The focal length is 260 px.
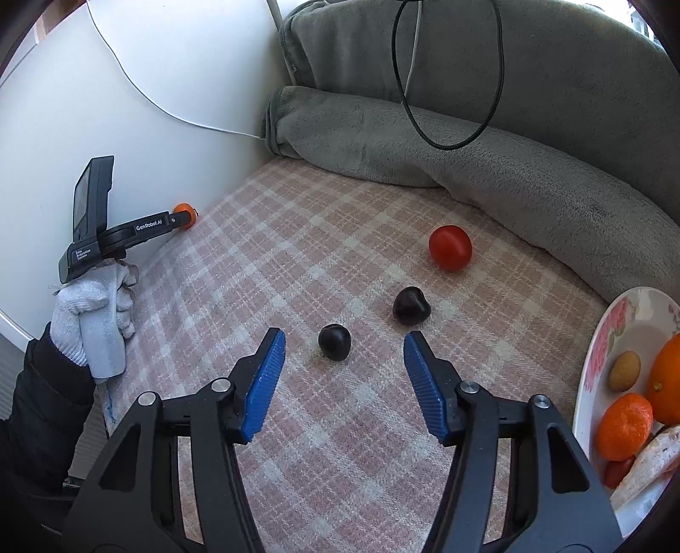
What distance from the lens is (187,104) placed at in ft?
0.809

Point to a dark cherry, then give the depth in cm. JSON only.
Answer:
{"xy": [335, 341], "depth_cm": 15.1}

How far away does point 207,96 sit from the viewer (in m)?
0.259

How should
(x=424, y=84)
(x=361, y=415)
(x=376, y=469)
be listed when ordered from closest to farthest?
(x=376, y=469)
(x=361, y=415)
(x=424, y=84)

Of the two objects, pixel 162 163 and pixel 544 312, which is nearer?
pixel 544 312

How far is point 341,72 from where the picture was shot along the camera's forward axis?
25.2 cm

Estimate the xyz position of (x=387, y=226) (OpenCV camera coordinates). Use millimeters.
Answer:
(39, -36, 221)

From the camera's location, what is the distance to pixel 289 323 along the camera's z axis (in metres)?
0.187

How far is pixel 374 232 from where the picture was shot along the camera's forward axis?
0.720ft

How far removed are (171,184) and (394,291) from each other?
321 mm

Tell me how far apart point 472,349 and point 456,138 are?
0.515ft

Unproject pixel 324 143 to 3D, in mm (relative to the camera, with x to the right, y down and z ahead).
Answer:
(-20, -146, 283)

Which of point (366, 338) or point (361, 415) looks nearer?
point (361, 415)

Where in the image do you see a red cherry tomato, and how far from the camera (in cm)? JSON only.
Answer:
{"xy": [449, 248], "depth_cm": 16.7}

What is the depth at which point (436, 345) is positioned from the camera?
0.499 ft

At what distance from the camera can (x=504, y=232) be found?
0.615 ft

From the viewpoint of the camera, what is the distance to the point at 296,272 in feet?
0.705

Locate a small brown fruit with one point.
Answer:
(625, 370)

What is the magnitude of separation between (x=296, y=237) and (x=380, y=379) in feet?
0.489

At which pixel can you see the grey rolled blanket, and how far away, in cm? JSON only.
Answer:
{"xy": [397, 152], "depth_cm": 22.2}

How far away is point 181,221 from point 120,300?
0.416 feet
